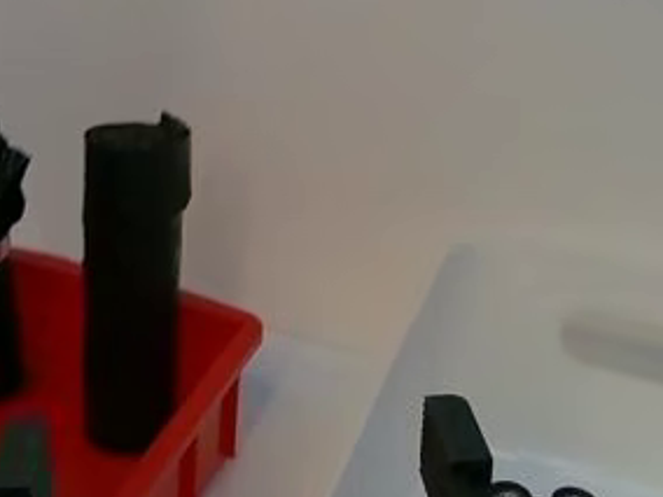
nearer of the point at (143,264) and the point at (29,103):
the point at (143,264)
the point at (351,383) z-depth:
0.53 m
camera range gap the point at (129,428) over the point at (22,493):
0.31 m
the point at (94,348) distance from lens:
0.44 m
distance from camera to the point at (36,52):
0.54 m
